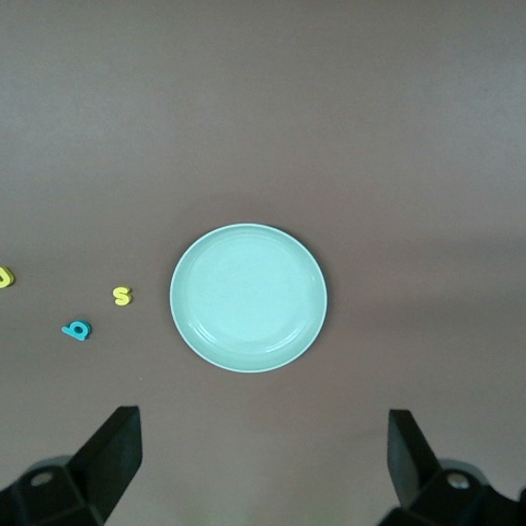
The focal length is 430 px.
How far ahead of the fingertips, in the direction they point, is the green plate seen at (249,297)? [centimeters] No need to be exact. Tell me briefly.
Around 39 cm forward.
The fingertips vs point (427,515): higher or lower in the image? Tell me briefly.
The fingertips are higher in the image.
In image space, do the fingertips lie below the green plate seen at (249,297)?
Yep.
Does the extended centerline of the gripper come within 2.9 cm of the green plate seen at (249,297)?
nope
